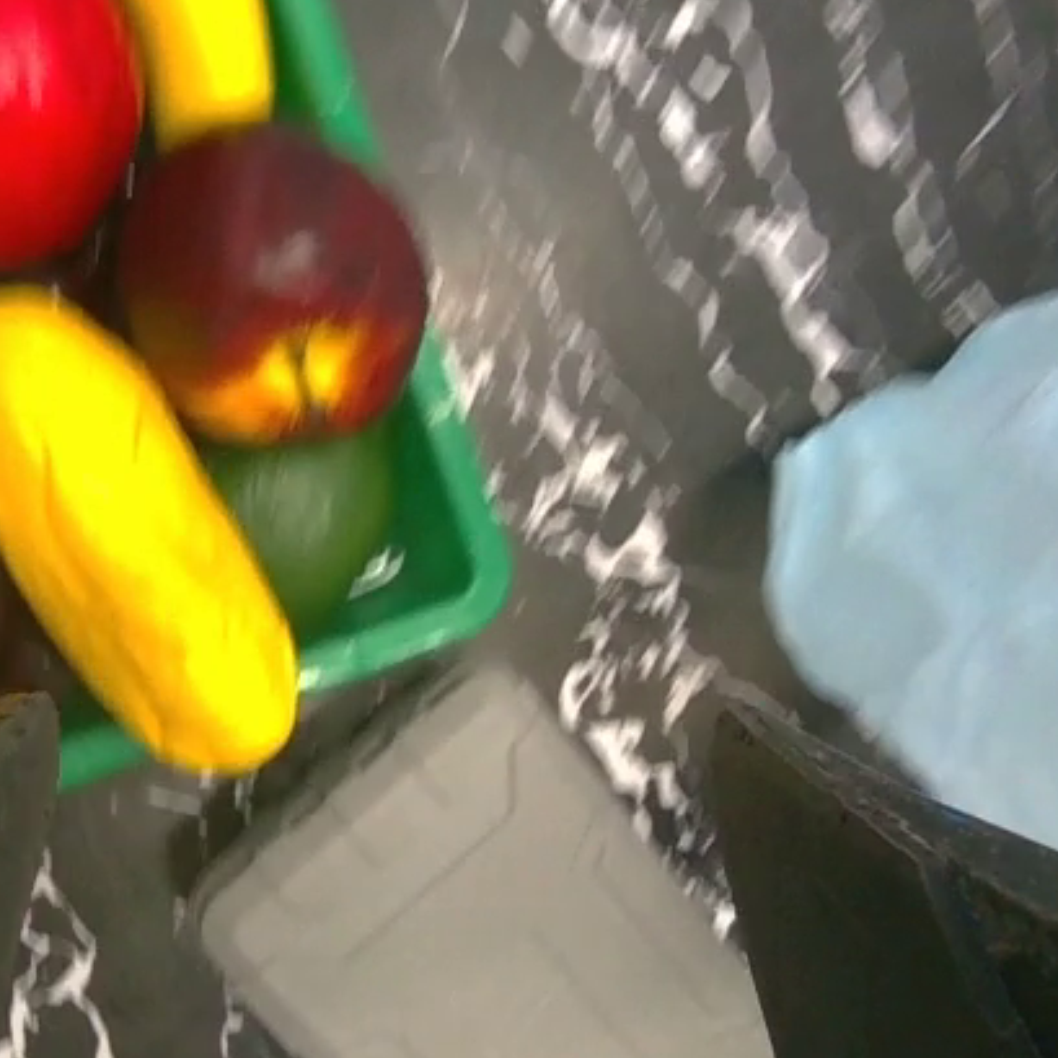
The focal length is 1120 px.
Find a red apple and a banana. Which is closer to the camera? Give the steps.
Red apple: at (272, 278), depth ≈ 23.8 cm
Banana: at (197, 6), depth ≈ 27.0 cm
Comparison: 23.8 < 27.0
Answer: red apple
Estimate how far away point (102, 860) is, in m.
0.346
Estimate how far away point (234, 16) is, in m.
0.275
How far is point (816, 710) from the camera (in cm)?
40.1
